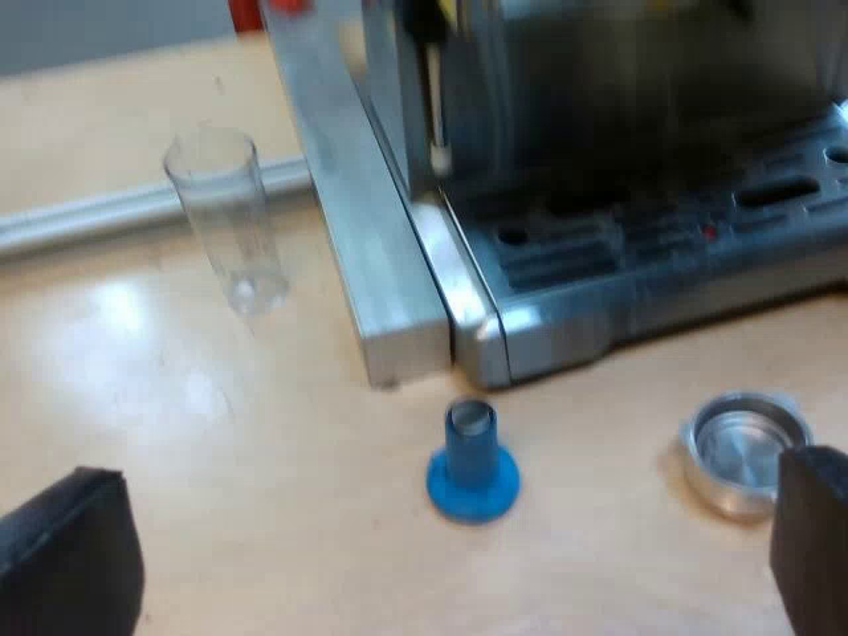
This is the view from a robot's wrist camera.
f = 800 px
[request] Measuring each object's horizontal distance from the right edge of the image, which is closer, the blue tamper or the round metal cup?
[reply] the round metal cup
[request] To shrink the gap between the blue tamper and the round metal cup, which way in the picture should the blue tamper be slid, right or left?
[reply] right
